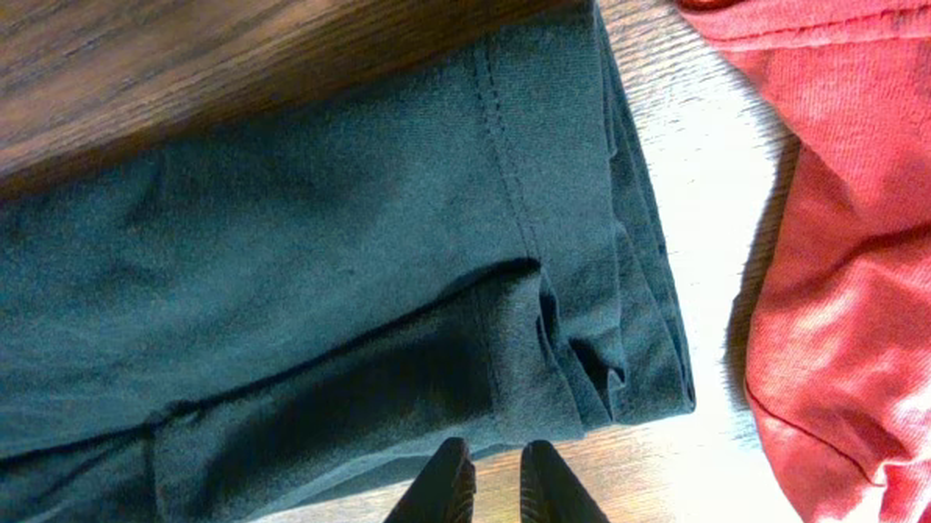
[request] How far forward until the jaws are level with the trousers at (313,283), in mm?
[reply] 60 mm
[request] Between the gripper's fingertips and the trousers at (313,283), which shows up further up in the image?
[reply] the trousers at (313,283)
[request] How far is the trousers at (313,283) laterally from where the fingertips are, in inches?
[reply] 2.1 in left
